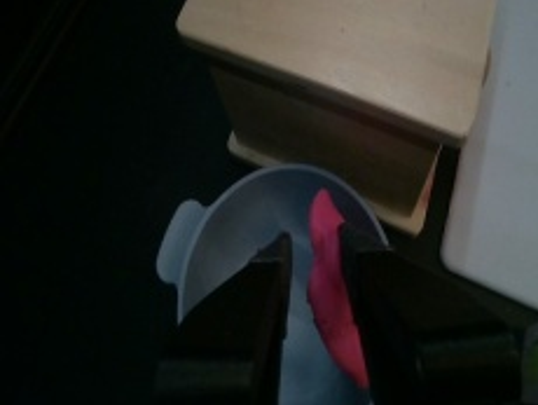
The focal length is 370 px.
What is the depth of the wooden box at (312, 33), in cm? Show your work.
Actual size ≈ 15.5 cm
Endpoints: (182, 11), (484, 63)
Apparent size = √((484 − 182)² + (63 − 11)²) = 306 px
Distance from the camera = focal length × actual size ÷ apparent size = 370 × 15.5 ÷ 306 = 18.7 cm
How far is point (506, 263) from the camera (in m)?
0.23
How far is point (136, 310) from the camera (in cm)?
25.2
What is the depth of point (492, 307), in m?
0.23
